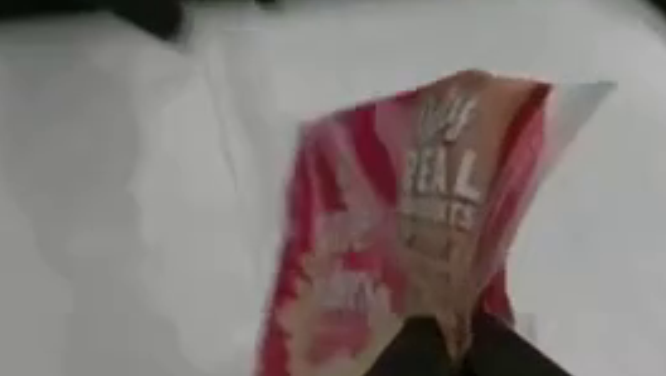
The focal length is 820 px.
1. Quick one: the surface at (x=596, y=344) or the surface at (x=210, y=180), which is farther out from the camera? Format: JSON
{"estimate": "surface at (x=210, y=180)"}
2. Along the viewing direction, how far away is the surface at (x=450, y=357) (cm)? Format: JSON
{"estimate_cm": 9.0}
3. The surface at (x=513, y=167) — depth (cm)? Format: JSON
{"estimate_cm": 10.9}
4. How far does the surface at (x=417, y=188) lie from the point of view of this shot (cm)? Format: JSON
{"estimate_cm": 12.2}
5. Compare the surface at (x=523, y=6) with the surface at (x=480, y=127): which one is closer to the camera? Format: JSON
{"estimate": "surface at (x=480, y=127)"}
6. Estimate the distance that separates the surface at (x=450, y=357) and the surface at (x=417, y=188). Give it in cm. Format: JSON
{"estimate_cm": 3.7}
